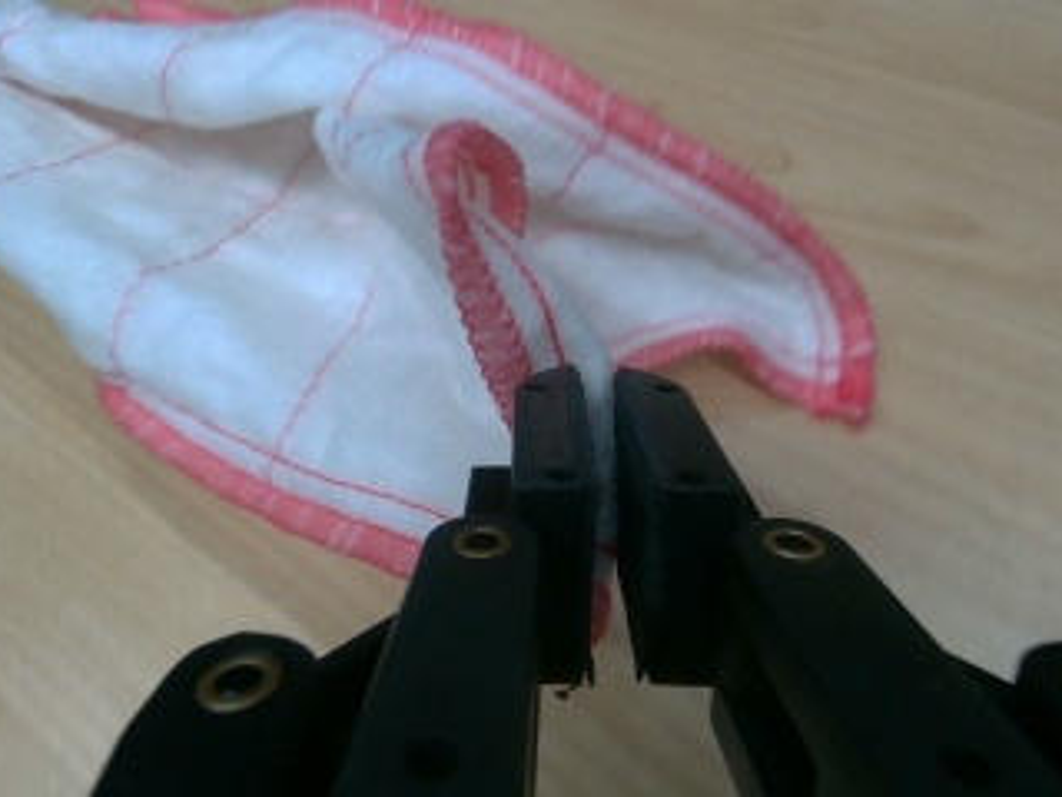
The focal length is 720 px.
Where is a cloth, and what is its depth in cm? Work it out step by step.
Location: (330, 210)
Opposite edges: (28, 287), (857, 287)
Apparent span = 857 - 28 = 829 px
Physical span ~ 19.6 cm
Depth = focal length * physical span / apparent span = 720 * 19.6 / 829 = 17.0 cm
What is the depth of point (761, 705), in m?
0.069
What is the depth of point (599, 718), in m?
0.133
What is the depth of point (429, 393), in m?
0.148
